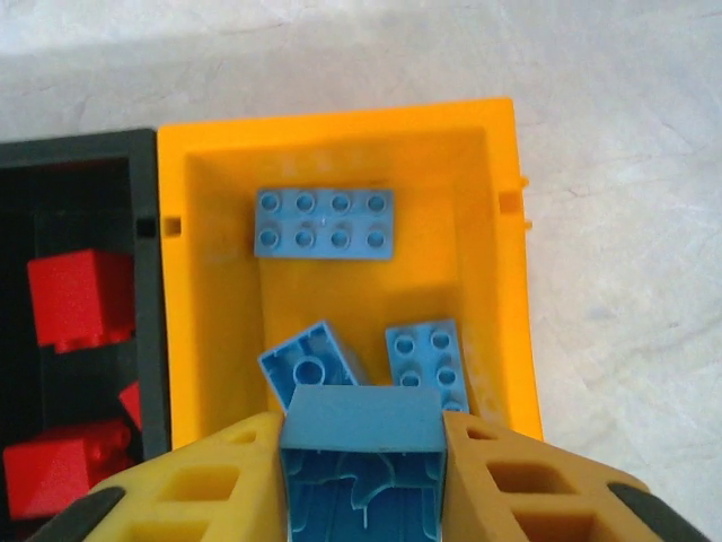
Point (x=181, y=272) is 3 inches above the table.
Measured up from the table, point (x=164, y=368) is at 3 inches.
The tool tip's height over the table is 5 inches.
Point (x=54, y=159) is 3 inches above the table.
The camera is 9 inches above the table.
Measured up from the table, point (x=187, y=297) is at 3 inches.
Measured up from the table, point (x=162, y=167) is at 3 inches.
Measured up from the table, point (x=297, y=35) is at 0 inches.
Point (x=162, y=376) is 3 inches above the table.
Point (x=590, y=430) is 0 inches above the table.
